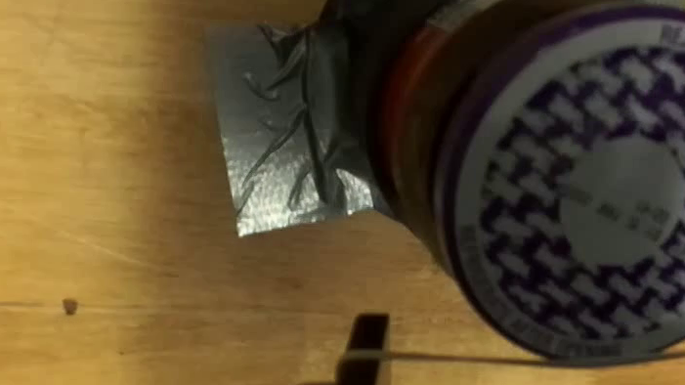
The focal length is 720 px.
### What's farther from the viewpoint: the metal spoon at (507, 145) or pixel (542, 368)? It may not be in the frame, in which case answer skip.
skip

